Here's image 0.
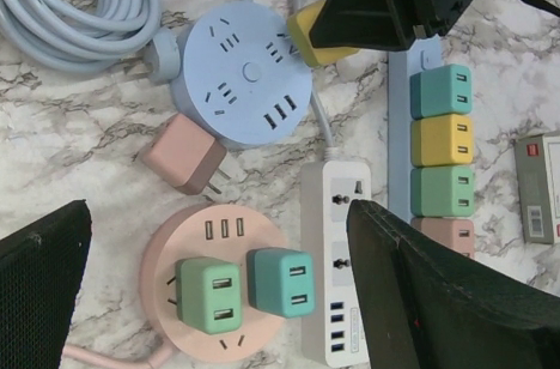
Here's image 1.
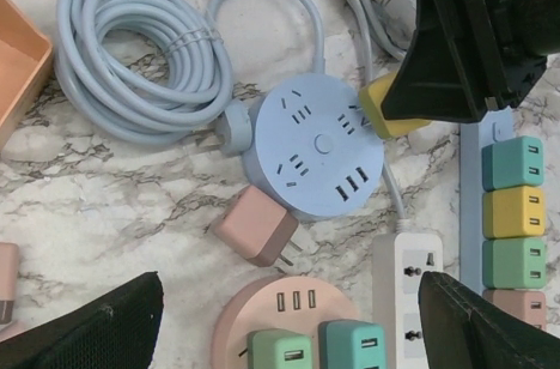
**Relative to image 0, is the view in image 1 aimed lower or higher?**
higher

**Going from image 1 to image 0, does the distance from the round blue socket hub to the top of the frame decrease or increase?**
decrease

